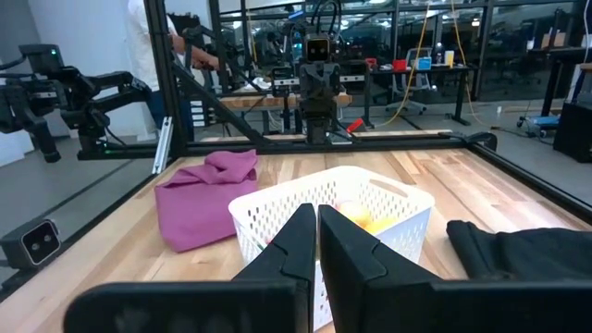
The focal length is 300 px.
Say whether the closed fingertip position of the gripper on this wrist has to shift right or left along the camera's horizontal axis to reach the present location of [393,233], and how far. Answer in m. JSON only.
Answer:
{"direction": "right", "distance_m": 0.082}

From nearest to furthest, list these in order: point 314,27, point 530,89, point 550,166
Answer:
point 314,27, point 550,166, point 530,89

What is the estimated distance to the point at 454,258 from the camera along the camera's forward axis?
0.359 meters

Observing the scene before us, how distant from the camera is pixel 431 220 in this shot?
44.1cm

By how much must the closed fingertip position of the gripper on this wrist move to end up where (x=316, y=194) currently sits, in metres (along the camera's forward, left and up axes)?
(0.304, -0.019, -0.020)

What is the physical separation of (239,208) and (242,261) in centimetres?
7.5

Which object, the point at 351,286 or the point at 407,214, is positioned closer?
the point at 351,286

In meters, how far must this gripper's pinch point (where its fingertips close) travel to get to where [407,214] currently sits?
0.276

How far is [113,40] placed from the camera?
327.3cm

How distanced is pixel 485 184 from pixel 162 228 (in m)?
0.549

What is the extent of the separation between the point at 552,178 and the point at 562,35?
206.9cm

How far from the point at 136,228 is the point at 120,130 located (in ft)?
13.724

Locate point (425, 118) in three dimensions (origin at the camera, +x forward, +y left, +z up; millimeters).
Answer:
(4361, -1900, 692)

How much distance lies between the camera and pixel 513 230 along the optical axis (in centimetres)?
40.6

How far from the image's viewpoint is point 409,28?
3913 mm

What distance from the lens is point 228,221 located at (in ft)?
1.387

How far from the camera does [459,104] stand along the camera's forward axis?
4.356 meters

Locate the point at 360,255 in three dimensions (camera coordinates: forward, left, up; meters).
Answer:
(0.070, -0.015, -0.021)

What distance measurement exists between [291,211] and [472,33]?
465.0cm

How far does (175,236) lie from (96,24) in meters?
3.790

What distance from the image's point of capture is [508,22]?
12.980 feet

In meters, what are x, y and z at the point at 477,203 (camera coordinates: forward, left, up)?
(0.481, -0.294, -0.059)

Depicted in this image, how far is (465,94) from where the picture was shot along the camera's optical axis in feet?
14.991

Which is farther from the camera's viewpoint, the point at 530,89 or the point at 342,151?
the point at 530,89

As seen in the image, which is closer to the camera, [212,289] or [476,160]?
[212,289]

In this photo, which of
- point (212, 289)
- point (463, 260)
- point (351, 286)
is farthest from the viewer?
point (463, 260)

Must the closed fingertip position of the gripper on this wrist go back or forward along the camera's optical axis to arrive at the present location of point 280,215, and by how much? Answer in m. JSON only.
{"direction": "forward", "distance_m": 0.274}
